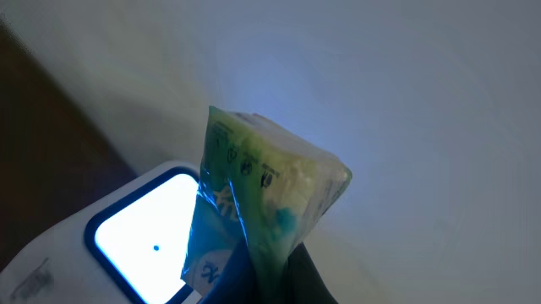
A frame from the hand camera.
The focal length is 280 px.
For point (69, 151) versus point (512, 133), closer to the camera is point (512, 133).
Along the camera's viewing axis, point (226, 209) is 10.3 cm out.
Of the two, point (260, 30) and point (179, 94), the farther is point (179, 94).
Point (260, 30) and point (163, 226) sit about 16.2 cm from each other.
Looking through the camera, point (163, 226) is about 18.5 cm away.
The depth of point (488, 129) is 18.4 cm.
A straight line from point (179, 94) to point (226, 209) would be 18.1 cm long.
